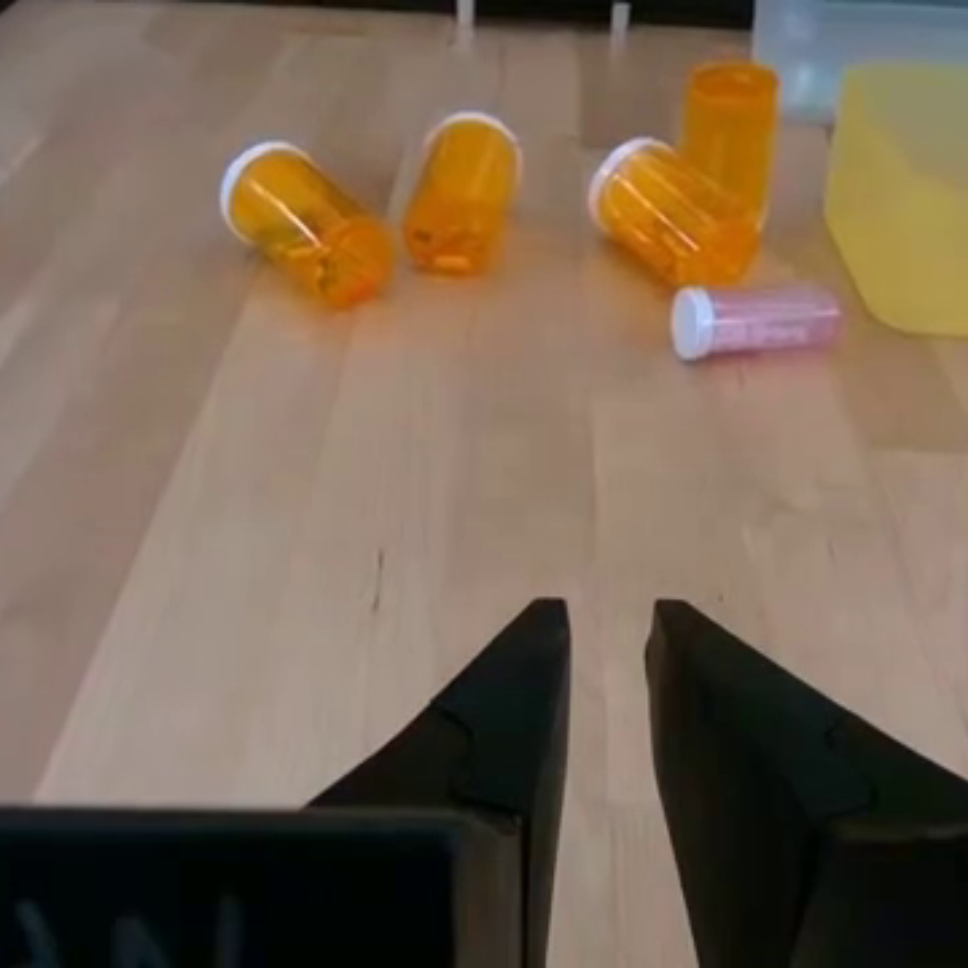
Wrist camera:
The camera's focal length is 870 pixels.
Scanning the image column by column from right to left, which do you reach first, the orange bottle at pixel <294, 216> or the pink bottle at pixel <773, 318>?
the pink bottle
Which side of centre would the pink bottle at pixel <773, 318> appear on in a copy of this photo wrongly mirrored left-to-right twice, right or left?
right
